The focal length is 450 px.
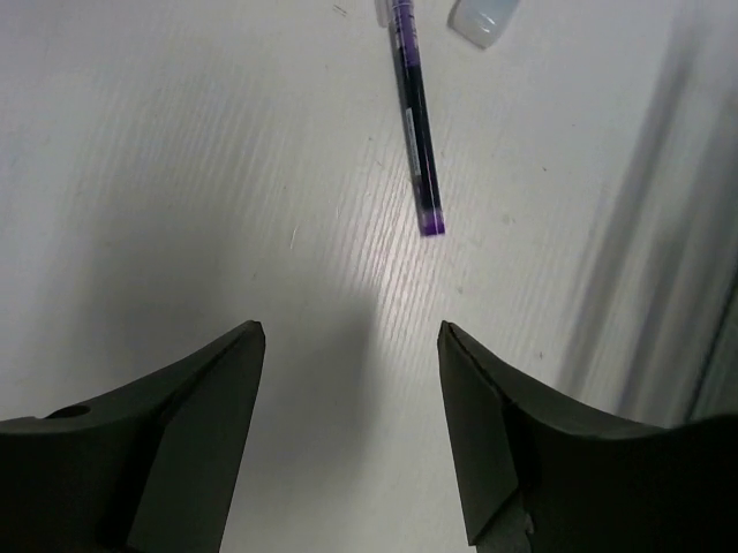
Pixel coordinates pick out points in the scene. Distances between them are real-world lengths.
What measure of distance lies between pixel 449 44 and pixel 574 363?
0.168 m

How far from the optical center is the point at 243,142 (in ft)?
0.649

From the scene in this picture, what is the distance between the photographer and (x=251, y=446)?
20.6 centimetres

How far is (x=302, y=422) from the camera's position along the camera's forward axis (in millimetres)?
209

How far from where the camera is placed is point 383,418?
21.5cm

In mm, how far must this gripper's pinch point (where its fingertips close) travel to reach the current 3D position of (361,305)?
61

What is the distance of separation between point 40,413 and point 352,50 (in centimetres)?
20.9

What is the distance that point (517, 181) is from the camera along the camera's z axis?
0.219 m

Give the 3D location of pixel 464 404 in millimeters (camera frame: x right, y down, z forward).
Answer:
(24, 31, 114)

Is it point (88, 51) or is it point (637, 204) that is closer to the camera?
point (88, 51)

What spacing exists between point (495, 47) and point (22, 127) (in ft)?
0.691

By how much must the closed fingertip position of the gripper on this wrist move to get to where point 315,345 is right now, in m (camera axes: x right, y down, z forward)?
(-0.019, 0.012, 0.059)

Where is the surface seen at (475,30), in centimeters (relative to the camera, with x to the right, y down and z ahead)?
(4.9, -11.6, 20.6)

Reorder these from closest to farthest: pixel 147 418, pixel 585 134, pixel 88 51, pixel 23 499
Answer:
pixel 23 499 < pixel 147 418 < pixel 88 51 < pixel 585 134

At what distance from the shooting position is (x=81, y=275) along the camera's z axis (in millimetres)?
191

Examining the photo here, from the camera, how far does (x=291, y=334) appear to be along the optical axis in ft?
0.676

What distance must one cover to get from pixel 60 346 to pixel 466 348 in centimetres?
17.4

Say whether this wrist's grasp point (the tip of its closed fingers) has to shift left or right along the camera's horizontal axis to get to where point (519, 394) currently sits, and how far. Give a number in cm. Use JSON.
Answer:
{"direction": "right", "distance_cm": 3.6}

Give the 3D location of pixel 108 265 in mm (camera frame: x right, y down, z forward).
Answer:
(-112, -8, 192)

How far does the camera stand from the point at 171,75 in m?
0.192

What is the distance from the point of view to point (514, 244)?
0.723 feet

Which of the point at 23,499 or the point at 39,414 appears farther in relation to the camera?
the point at 39,414

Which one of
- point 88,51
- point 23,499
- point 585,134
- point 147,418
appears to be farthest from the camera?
point 585,134

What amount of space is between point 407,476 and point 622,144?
19.7 cm

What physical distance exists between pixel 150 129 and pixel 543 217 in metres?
0.185

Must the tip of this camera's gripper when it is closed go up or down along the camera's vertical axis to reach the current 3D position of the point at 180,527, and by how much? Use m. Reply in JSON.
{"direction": "down", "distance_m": 0.031}

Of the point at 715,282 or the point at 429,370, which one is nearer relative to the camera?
the point at 429,370
